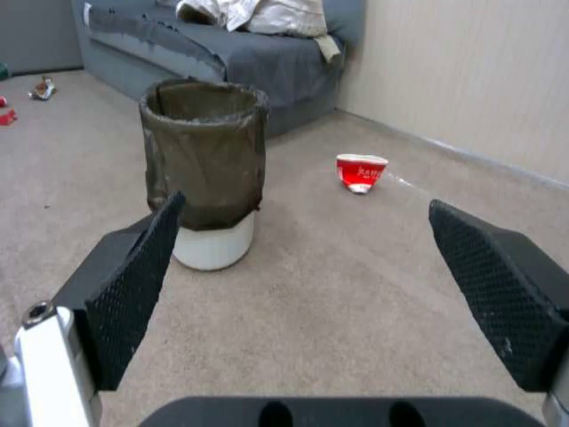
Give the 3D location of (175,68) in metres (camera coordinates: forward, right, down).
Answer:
(1.097, -0.417, -0.419)

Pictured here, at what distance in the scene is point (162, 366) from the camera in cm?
45.9

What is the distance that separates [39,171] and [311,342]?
922mm

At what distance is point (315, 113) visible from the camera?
143.7cm

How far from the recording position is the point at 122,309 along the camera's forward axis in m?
0.073

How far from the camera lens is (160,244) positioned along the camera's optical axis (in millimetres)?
95

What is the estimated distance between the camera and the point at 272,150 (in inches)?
44.73

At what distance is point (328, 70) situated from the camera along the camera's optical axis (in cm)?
132.0

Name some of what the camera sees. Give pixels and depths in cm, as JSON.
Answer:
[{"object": "can", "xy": [204, 166], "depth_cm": 51.9}]

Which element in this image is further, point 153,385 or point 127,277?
point 153,385

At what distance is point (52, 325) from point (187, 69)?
1.109 meters

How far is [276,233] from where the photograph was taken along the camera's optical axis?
2.437ft

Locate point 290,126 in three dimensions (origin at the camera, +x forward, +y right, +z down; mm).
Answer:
(1301, 24, -298)

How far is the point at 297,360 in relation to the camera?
0.487 m

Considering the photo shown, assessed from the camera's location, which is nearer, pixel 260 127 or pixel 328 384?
pixel 328 384

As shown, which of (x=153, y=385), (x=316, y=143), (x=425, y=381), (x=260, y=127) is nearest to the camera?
(x=153, y=385)

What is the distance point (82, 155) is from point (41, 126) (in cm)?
32.0

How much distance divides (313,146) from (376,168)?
13.48 inches
